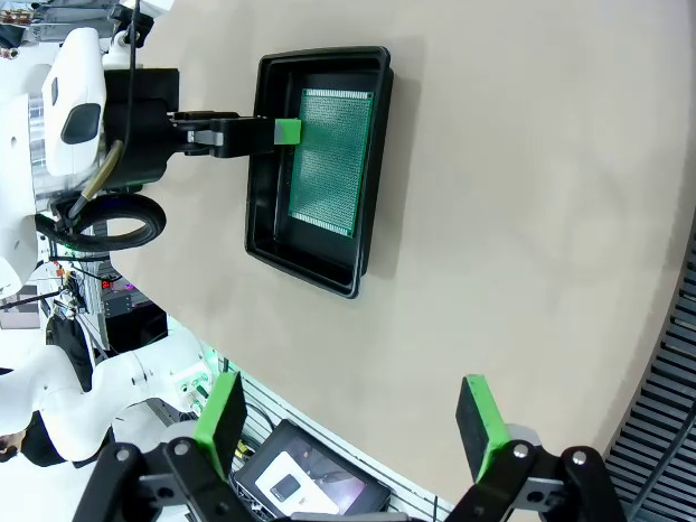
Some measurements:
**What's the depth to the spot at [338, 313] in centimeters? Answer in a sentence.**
The spot at [338, 313] sits about 36.2 cm away.

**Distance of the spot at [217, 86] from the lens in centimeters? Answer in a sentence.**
The camera is 42.3 cm from the spot at [217, 86].

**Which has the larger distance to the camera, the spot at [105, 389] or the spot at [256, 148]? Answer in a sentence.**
The spot at [105, 389] is further away.

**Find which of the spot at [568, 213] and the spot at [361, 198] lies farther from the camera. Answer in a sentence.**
The spot at [361, 198], it's more distant.

